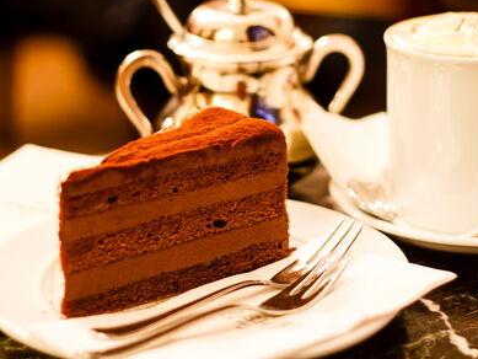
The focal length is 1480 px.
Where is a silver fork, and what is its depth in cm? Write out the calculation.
Location: (225, 290)
Edges: (100, 335), (353, 224)
Size in pixels = √((353 - 100)² + (335 - 224)²) = 276 px
Physical size ≈ 13.6 cm
Depth = focal length · physical size / size in pixels = 1480 · 13.6 / 276 = 72.9 cm
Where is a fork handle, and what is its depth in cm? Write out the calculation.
Location: (166, 314)
Edges: (102, 336), (272, 282)
Size in pixels = √((272 - 102)² + (336 - 282)²) = 178 px
Physical size ≈ 7.9 cm
Depth = focal length · physical size / size in pixels = 1480 · 7.9 / 178 = 65.7 cm
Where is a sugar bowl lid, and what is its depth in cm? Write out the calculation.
Location: (240, 27)
Edges: (171, 36), (310, 37)
Size in pixels = √((310 - 171)² + (37 - 36)²) = 139 px
Physical size ≈ 8.1 cm
Depth = focal length · physical size / size in pixels = 1480 · 8.1 / 139 = 86.2 cm
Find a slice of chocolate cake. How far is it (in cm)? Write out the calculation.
Location: (175, 212)
Edges: (64, 271), (285, 153)
Size in pixels = √((285 - 64)² + (271 - 153)²) = 251 px
Physical size ≈ 12.3 cm
Depth = focal length · physical size / size in pixels = 1480 · 12.3 / 251 = 72.5 cm
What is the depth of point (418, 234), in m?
0.771
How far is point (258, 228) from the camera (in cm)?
75.0
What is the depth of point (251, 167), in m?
0.743
